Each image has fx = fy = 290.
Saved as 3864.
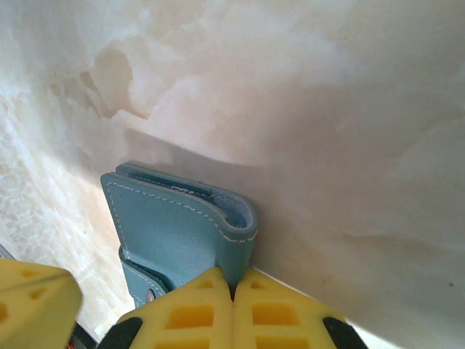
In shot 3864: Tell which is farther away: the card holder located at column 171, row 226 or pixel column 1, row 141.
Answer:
pixel column 1, row 141
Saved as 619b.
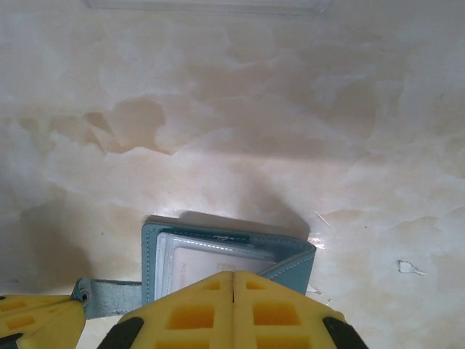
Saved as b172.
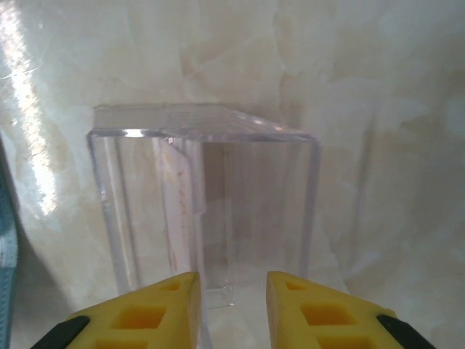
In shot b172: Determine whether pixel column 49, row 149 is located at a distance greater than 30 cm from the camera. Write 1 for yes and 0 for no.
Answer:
0
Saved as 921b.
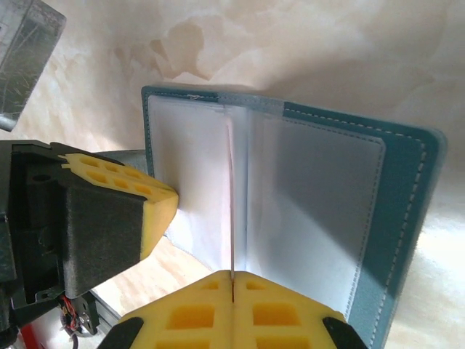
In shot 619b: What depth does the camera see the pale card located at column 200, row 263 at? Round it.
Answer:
15 cm
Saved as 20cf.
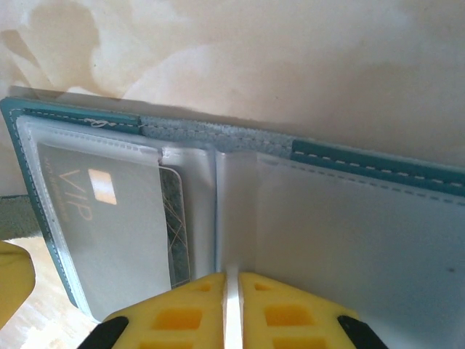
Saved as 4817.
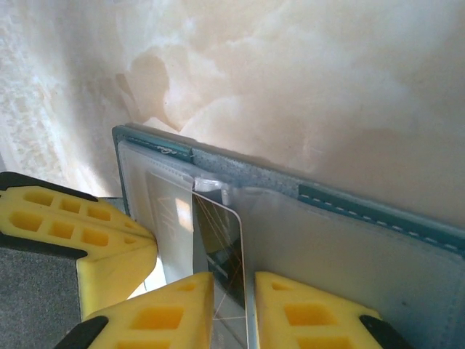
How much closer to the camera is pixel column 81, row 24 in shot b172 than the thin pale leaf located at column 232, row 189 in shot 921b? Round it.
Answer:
3 cm
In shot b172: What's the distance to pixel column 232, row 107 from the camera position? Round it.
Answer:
13 cm
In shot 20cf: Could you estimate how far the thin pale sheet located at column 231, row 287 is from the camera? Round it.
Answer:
9 cm
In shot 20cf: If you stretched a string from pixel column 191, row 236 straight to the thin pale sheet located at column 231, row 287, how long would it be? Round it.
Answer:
2 cm
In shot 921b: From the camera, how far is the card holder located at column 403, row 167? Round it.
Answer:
10 cm
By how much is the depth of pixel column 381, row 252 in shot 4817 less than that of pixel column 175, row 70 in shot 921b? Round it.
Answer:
9 cm
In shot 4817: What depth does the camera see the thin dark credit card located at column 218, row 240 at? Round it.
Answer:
9 cm
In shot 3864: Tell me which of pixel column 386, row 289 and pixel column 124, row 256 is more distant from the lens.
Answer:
pixel column 124, row 256
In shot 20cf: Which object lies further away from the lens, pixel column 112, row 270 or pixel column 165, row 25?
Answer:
pixel column 112, row 270
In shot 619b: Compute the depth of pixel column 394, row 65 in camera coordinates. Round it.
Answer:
12 cm
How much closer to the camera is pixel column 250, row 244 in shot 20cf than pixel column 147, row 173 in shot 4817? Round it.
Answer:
4 cm
